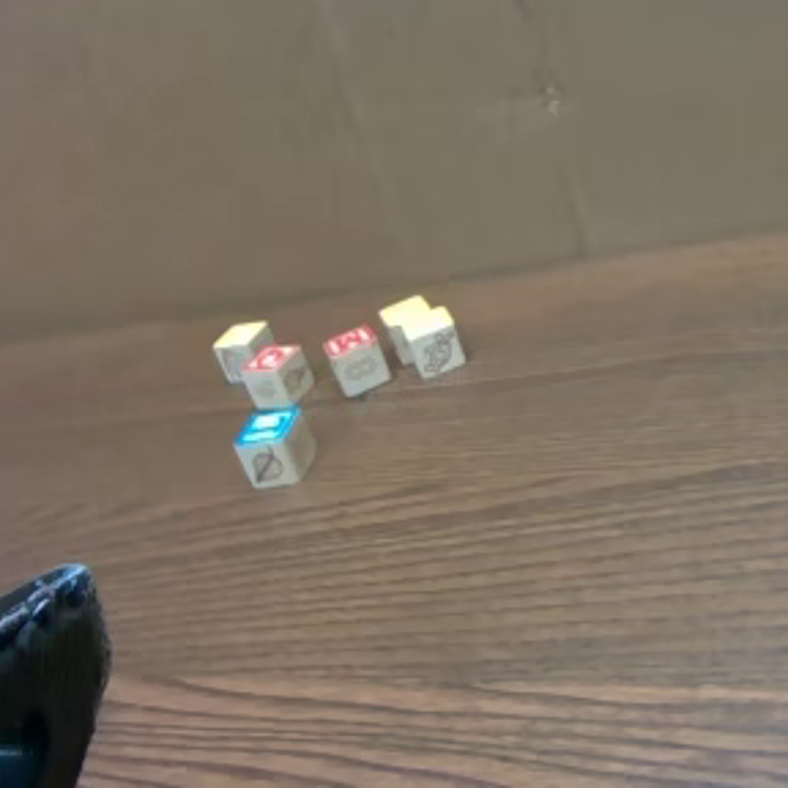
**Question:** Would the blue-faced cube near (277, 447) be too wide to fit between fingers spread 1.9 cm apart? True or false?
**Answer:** true

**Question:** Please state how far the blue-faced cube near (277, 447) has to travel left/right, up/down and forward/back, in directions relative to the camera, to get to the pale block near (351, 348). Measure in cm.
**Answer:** right 2.5 cm; up 4.8 cm; forward 7.3 cm

